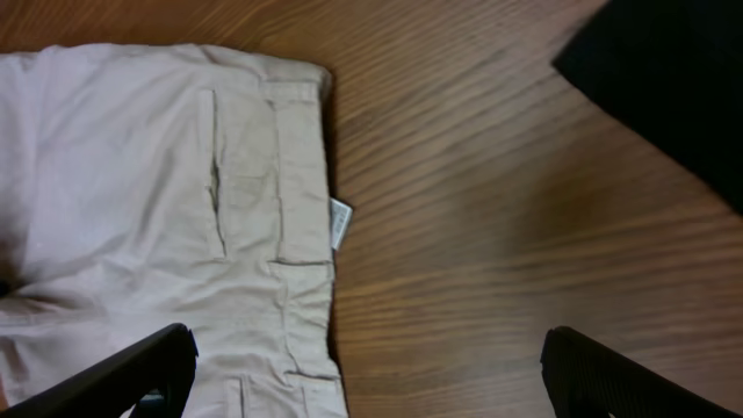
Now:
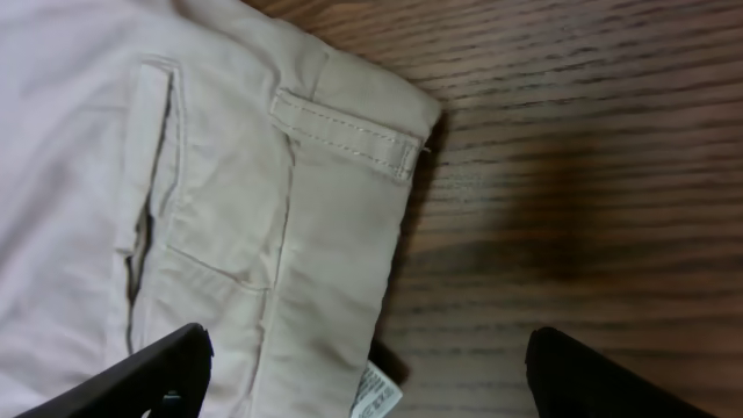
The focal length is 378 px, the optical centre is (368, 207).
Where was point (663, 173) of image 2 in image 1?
[406, 62]
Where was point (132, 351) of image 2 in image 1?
[214, 238]
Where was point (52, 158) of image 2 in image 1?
[154, 152]
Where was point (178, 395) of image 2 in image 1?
on the gripper
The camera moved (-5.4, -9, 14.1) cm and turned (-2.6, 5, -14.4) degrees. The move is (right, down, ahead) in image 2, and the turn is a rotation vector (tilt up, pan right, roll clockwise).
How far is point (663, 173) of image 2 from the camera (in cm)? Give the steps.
Match in image 1: (406, 62)
Lens distortion: small
With the camera's turn undone = (406, 62) rotated by (2.6, -5, 14.4) degrees = (411, 54)
Parallax in x = 411 - 663 = -252 px
Pixels from centre = 411 - 368 = 43 px
Depth = (focal length · move right - pixels from centre · move ahead) / parallax = (378 · (-5.4) - 43 · 14.1) / (-252) = (-2041.2 - 606.3) / (-252) = -2647.5 / (-252) = 10.5 cm
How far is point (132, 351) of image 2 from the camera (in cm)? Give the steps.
Match in image 1: (214, 238)
Lens distortion: small
With the camera's turn undone = (214, 238) rotated by (2.6, -5, 14.4) degrees = (174, 177)
Parallax in y = 177 - 351 = -174 px
Pixels from centre = 177 - 207 = -30 px
Depth = (focal length · move down - pixels from centre · move ahead) / parallax = (378 · (-9) - (-30) · 14.1) / (-174) = (-3402 - (-423)) / (-174) = -2979 / (-174) = 17.1 cm
